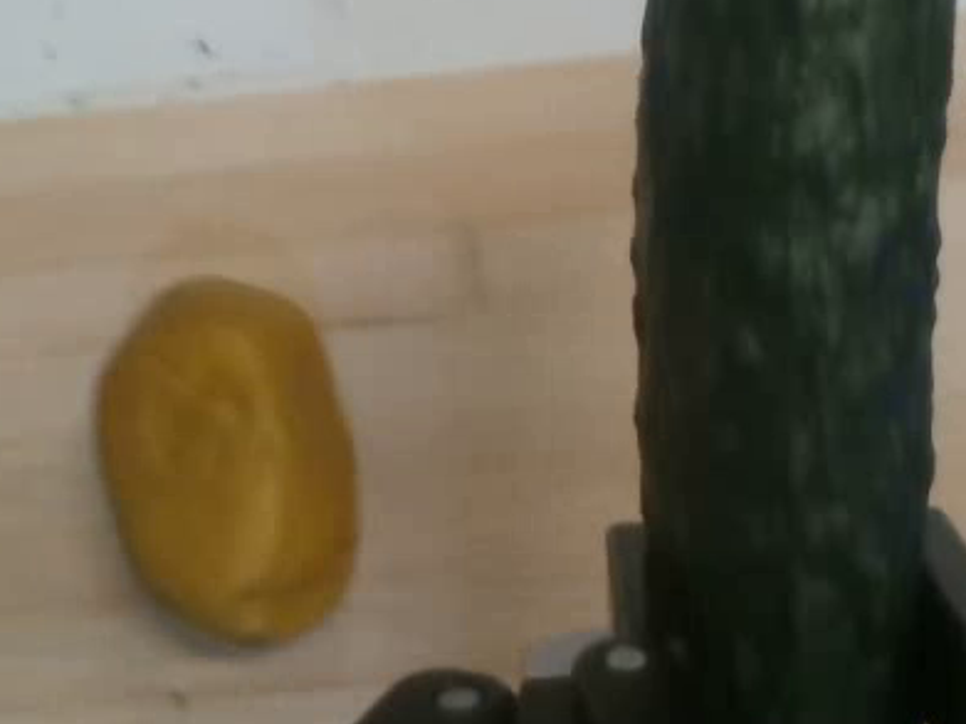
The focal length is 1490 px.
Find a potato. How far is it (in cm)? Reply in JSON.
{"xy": [226, 458], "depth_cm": 34.4}
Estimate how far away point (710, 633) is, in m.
0.155
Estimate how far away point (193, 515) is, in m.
0.343
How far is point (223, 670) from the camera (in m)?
0.386
